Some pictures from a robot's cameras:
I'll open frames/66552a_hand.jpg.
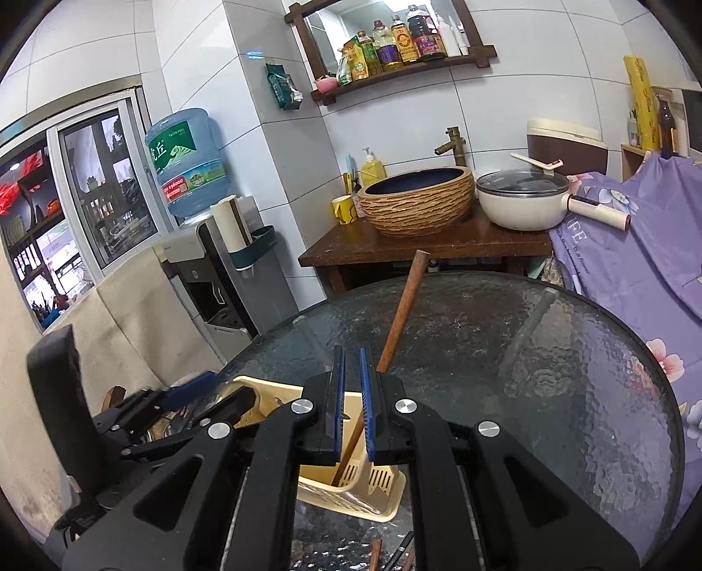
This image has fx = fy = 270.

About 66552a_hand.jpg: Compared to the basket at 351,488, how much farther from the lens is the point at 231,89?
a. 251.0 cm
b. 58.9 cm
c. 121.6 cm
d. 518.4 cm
b. 58.9 cm

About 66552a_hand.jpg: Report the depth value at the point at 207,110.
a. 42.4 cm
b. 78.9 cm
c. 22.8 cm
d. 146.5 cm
b. 78.9 cm

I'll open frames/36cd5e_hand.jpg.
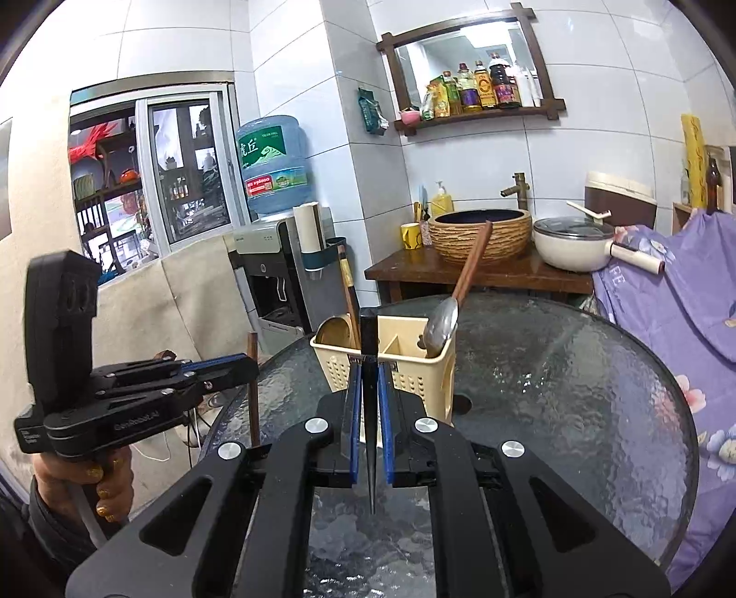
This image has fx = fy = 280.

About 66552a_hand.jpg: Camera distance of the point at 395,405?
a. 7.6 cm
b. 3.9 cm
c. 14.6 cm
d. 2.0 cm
a. 7.6 cm

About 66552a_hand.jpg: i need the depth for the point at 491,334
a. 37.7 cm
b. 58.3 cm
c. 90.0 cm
a. 37.7 cm

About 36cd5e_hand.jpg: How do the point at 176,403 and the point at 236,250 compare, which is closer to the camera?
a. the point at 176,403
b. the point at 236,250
a. the point at 176,403

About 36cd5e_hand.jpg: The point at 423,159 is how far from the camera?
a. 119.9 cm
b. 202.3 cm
a. 119.9 cm

